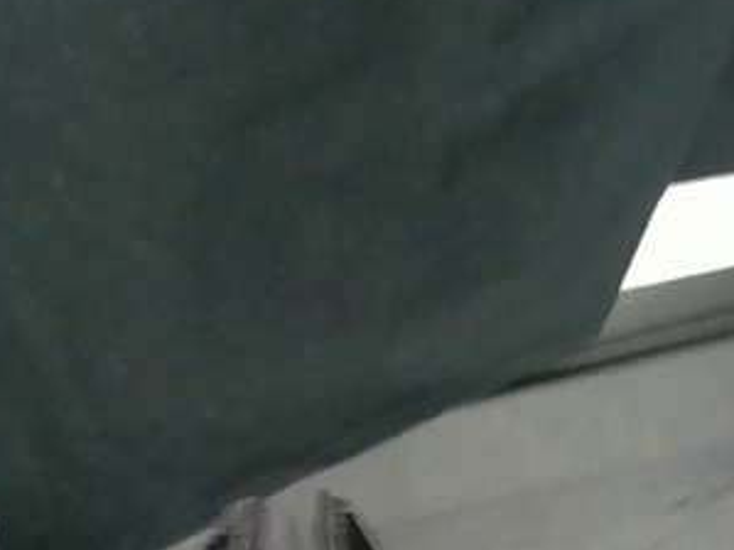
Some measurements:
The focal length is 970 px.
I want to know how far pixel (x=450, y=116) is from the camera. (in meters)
approx. 0.324 m
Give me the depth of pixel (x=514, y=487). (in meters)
approx. 0.351 m
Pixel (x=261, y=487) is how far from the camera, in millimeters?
approx. 328 mm
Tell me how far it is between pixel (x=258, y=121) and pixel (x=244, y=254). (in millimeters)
approx. 42 mm
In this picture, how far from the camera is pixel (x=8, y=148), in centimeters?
approx. 29.1 cm
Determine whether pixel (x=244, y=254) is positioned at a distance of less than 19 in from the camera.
yes
